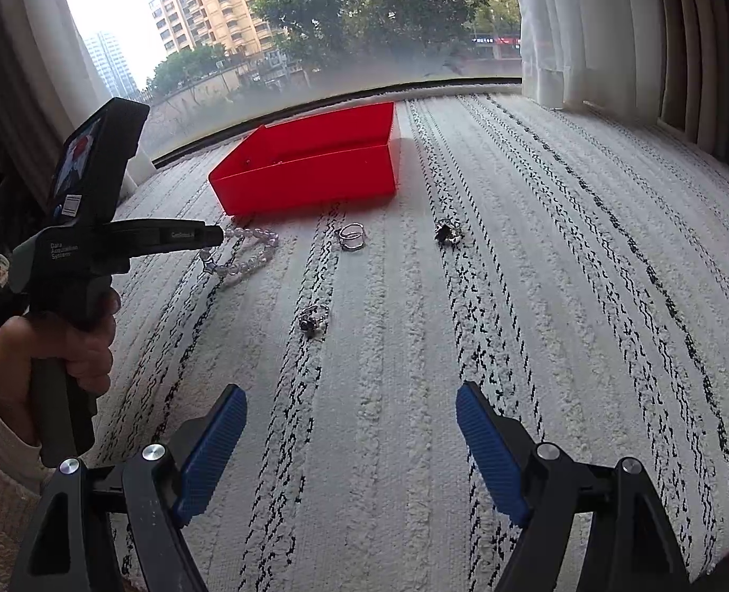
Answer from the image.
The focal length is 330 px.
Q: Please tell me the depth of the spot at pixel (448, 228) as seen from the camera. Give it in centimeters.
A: Roughly 23.6 cm from the viewpoint.
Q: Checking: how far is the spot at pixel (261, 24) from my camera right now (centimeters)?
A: Roughly 48.5 cm.
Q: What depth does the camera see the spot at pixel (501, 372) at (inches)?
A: Close to 6.5 in.
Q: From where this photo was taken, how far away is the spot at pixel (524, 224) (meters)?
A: About 0.243 m.
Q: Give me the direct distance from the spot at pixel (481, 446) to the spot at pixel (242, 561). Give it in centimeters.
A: roughly 13.2 cm
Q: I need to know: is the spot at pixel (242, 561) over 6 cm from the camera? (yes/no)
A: Yes
